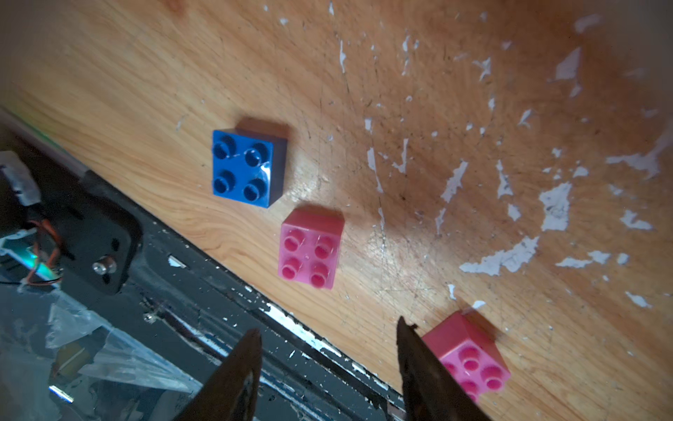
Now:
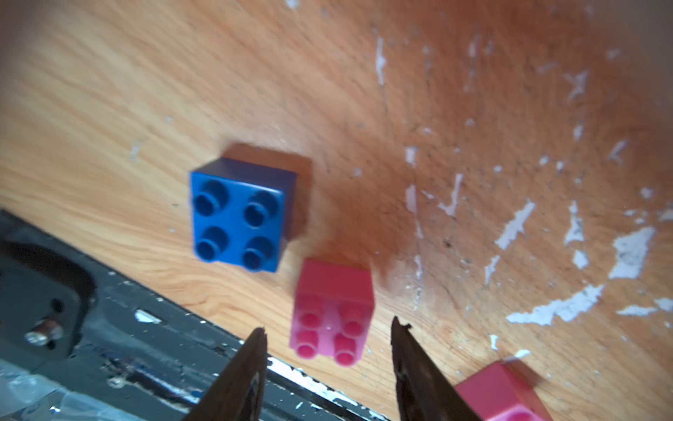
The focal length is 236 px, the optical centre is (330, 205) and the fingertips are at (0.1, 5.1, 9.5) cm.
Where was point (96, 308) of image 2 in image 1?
[141, 252]
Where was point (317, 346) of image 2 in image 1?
[296, 269]
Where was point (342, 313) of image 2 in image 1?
[316, 242]
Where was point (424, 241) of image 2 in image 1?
[384, 195]
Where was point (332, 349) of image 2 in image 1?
[309, 274]
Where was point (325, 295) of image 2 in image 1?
[305, 230]
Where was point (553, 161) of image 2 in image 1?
[476, 127]
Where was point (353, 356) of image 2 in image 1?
[324, 280]
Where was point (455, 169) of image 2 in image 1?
[402, 134]
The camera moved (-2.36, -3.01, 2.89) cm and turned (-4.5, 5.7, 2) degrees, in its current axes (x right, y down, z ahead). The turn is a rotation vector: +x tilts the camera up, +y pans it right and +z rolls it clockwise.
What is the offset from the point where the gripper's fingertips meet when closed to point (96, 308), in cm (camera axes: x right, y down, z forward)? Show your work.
Same point in image 1: (141, 252)
Lens distortion: small
Without the rotation = (141, 252) rotated by (4.5, -5.7, -2) degrees = (104, 244)
Disparity in y = 244 − 308 = -64 px
Pixels from centre = 244 − 205 = 39 px
Depth = (focal length × move down − pixels from centre × move ahead) / disparity = (236 × (-3.01) − 39 × 2.89) / (-64) = (-710.36 − 112.71) / (-64) = -823.07 / (-64) = 12.9 cm
Right of the camera ≈ -12.8 cm
Down from the camera ≈ 5.2 cm
Offset = (right, down, depth) − fingertips = (-12.8, 5.2, 12.9) − (0.1, 5.1, 9.5) = (-12.9, 0.1, 3.4) cm
Would the fingertips close on that exact spot? no
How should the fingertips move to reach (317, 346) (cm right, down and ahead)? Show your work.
Same point in image 1: (296, 269)
Lens distortion: small
Without the rotation = (296, 269) rotated by (4.5, -5.7, -2) degrees = (274, 252)
Disparity in y = 252 − 346 = -94 px
Pixels from centre = 252 − 205 = 47 px
Depth = (focal length × move down − pixels from centre × move ahead) / disparity = (236 × (-3.01) − 47 × 2.89) / (-94) = (-710.36 − 135.83) / (-94) = -846.19 / (-94) = 9.0 cm
Right of the camera ≈ -0.5 cm
Down from the camera ≈ 5.0 cm
Offset = (right, down, depth) − fingertips = (-0.5, 5.0, 9.0) − (0.1, 5.1, 9.5) = (-0.6, -0.1, -0.5) cm
Would the fingertips close on that exact spot? yes
